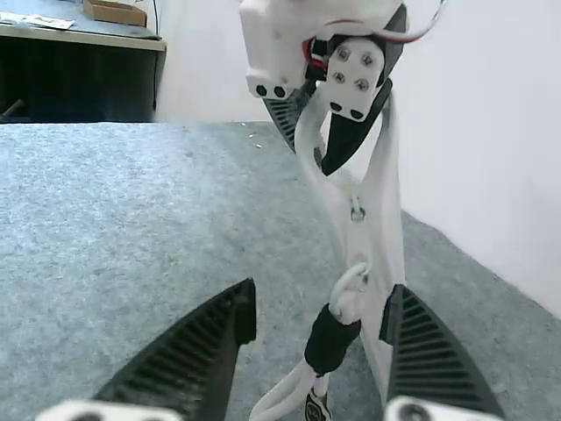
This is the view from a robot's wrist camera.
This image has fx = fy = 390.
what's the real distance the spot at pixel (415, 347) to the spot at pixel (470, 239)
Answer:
41.6cm
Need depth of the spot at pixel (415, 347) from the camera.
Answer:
9.5cm
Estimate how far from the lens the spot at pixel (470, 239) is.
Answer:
46.8cm
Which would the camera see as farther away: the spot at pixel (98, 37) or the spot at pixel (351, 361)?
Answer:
the spot at pixel (98, 37)
